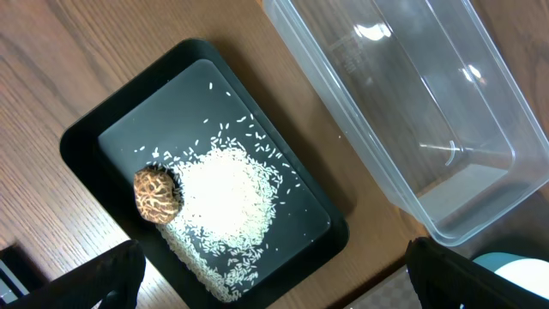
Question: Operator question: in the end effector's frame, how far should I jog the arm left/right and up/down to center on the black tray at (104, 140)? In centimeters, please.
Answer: It's 19.5 cm left and 5.1 cm down in the gripper's frame.

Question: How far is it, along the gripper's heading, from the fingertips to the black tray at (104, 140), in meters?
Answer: Looks like 0.217 m.

